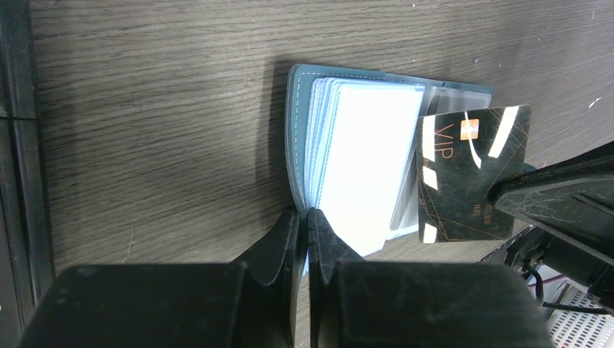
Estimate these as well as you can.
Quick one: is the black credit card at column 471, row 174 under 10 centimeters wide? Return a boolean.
True
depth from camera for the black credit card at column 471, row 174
~172 millimeters.
